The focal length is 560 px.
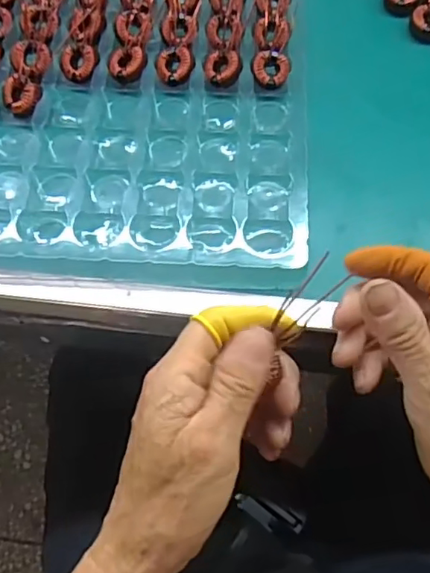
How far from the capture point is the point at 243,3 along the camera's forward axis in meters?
0.412

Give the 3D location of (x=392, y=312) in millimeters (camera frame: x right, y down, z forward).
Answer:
(82, 12, 254)

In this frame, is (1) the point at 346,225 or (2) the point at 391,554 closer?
(1) the point at 346,225

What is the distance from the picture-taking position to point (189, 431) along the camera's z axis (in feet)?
0.791

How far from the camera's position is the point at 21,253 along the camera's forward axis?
0.332 m

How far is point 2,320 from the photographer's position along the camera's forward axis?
355 millimetres

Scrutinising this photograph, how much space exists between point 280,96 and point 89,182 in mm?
147

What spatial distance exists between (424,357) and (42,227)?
240 mm

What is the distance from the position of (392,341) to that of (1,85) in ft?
1.024

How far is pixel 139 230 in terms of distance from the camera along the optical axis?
355 mm

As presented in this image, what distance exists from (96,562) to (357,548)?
0.862 feet

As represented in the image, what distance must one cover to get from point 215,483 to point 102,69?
0.970 ft

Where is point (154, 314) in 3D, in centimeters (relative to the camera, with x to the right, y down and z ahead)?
(-3.6, 1.7, 33.8)

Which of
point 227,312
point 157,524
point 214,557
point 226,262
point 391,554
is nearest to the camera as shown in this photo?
point 157,524

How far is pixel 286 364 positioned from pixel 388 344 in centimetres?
5.1

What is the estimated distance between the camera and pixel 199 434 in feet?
0.786

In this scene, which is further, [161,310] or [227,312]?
[161,310]

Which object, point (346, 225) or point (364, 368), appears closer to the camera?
point (364, 368)

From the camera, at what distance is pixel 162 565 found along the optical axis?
241 mm

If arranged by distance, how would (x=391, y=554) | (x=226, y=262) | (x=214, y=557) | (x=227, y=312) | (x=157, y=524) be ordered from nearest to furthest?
1. (x=157, y=524)
2. (x=227, y=312)
3. (x=226, y=262)
4. (x=214, y=557)
5. (x=391, y=554)

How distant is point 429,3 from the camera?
1.361 ft

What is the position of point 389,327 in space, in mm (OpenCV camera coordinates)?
(80, 19, 254)

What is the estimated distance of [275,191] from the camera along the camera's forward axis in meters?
0.365
